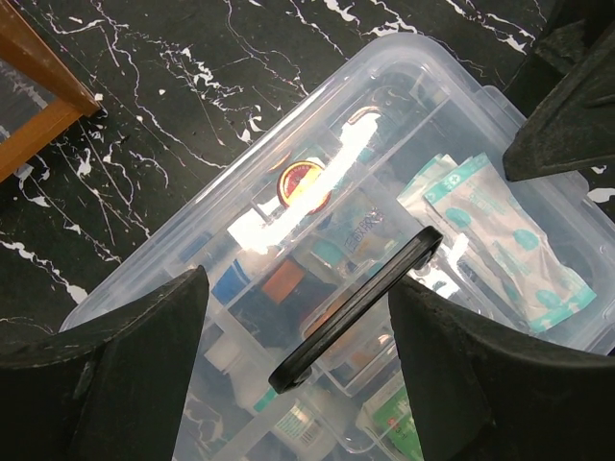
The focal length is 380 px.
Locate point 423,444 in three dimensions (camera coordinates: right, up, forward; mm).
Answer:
(35, -61, 107)

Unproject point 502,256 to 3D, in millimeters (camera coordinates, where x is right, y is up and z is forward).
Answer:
(91, -11, 169)

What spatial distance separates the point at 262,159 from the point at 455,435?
0.118 meters

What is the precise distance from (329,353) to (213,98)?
0.723 feet

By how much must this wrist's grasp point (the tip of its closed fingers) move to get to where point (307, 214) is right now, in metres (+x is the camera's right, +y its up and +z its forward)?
(0.005, 0.027, 0.010)

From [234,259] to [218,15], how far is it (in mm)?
232

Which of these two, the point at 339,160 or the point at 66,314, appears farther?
the point at 66,314

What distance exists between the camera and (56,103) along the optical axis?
264 mm

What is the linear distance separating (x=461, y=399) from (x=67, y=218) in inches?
11.57

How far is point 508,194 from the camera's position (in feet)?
0.559

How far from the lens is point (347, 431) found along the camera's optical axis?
155 mm

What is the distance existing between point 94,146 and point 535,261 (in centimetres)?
29.9

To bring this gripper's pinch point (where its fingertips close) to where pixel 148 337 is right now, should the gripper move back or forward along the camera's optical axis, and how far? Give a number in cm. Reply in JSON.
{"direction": "back", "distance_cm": 5.5}

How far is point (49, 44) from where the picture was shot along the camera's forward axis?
0.288 m

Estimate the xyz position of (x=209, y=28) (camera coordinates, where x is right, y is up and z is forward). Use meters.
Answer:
(-0.072, 0.161, 0.294)

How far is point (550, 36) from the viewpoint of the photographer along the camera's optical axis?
0.681 feet

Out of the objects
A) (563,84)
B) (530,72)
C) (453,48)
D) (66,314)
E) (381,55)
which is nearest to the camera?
(563,84)

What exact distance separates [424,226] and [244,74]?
0.661 feet

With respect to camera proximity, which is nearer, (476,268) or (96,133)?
(476,268)

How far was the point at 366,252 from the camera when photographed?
0.528 feet

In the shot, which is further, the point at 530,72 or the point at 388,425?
the point at 530,72

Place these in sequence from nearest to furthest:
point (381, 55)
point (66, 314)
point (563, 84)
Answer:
1. point (563, 84)
2. point (381, 55)
3. point (66, 314)

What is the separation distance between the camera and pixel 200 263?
6.19 inches

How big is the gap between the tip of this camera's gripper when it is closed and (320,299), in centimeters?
1.4

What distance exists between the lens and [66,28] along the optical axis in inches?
11.41

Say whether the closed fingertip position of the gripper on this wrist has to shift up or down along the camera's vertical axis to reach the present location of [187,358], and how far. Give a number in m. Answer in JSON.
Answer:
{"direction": "down", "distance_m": 0.024}

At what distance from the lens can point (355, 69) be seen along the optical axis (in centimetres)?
16.4
